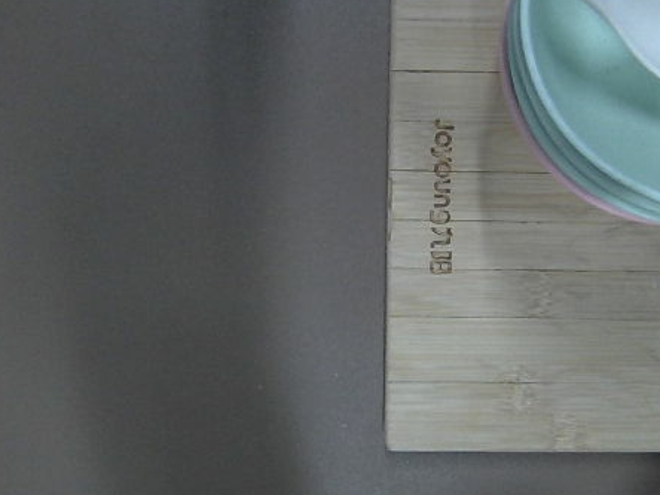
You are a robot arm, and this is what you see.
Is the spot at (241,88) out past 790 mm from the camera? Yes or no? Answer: No
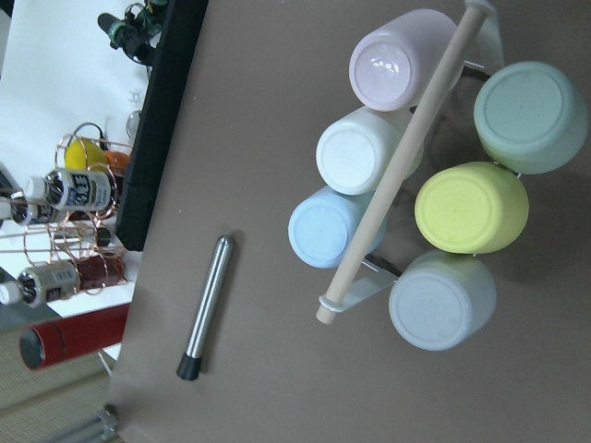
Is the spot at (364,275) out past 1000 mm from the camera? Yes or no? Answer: No
